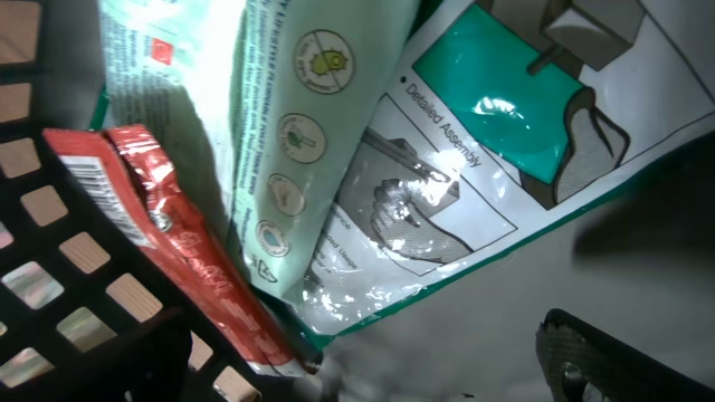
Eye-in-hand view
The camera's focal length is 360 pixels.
Q: For an observer opposite the camera and looking at it, does the pale green pack at (x=291, y=134) appear to the right of the teal-and-white pouch at (x=492, y=145)?
A: yes
Q: Which of the teal-and-white pouch at (x=492, y=145) or the red wrapper at (x=168, y=240) has the larger y coordinate if y increases upward in the image?
A: the teal-and-white pouch
Q: Coming at the pale green pack at (x=291, y=134) from the same side as the red wrapper at (x=168, y=240): is that the right or left in the camera image?
A: left
Q: Would the teal-and-white pouch at (x=492, y=145) appear on the right or left if this photo were shown unmirrored?
A: right
Q: Sweeping sideways from the photo's centre, which direction gets you to the edge without ever passing the red wrapper at (x=168, y=240), right or left?
A: right
Q: Trimming the picture strip by strip from its bottom, does the red wrapper at (x=168, y=240) survive longer than the teal-and-white pouch at (x=492, y=145)?
A: no
